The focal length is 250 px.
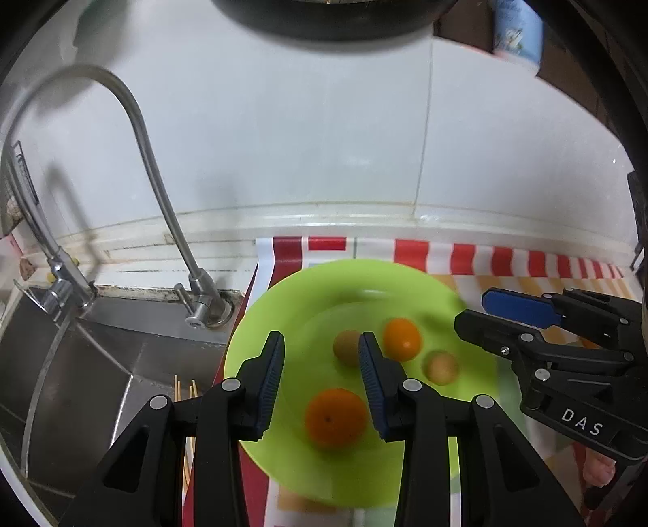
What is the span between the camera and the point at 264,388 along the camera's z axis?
0.084 metres

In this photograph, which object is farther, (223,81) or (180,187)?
(180,187)

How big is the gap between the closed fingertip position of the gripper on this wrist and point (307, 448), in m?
0.082

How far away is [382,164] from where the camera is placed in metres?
0.227

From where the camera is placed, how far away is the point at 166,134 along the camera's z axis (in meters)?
0.199

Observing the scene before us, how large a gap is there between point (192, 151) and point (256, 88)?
0.096 m

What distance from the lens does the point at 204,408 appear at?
6.7 centimetres

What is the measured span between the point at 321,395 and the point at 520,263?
309mm

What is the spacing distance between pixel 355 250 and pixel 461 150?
0.163 m

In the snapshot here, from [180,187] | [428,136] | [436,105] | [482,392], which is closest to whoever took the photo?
[482,392]

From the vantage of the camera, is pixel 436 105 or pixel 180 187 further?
pixel 180 187

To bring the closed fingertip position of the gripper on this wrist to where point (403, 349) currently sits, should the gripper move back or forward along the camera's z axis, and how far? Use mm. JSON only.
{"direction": "forward", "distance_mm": 42}

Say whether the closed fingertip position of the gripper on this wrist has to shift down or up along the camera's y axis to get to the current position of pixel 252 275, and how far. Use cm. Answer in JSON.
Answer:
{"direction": "up", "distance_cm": 3.4}

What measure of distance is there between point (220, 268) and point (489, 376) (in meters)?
0.304

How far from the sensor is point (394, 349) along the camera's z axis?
0.574ft

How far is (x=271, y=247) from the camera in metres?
0.276

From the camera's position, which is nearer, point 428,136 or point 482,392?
point 482,392

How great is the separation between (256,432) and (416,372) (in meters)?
0.149

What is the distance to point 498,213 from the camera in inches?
9.87

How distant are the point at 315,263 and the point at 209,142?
0.582 feet

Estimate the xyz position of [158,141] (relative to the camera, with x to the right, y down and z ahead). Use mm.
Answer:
(-180, -149, 203)

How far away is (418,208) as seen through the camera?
0.851 ft

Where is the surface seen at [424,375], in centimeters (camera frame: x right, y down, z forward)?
(8.1, 7.9, 17.4)

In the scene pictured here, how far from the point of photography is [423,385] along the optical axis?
0.250 ft

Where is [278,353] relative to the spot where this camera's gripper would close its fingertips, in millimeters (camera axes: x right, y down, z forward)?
(-19, 1, -20)

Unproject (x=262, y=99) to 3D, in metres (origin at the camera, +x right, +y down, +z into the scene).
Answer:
(-0.054, -0.161, 0.183)

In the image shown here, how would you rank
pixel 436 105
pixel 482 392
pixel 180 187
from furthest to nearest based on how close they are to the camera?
pixel 180 187 > pixel 436 105 > pixel 482 392
